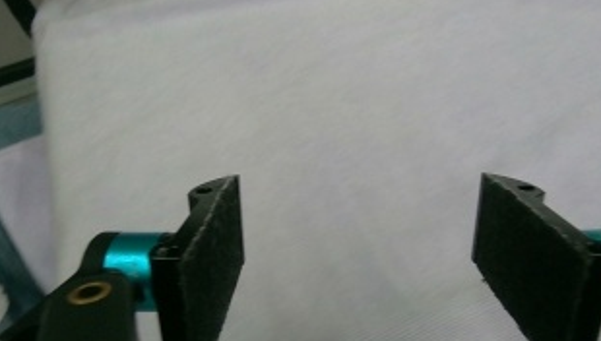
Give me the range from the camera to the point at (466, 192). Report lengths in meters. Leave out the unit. 0.174
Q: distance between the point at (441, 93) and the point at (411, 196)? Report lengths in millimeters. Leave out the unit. 62
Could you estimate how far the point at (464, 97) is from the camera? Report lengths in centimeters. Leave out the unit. 20.5
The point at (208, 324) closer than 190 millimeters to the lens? Yes.
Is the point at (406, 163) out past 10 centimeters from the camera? Yes.
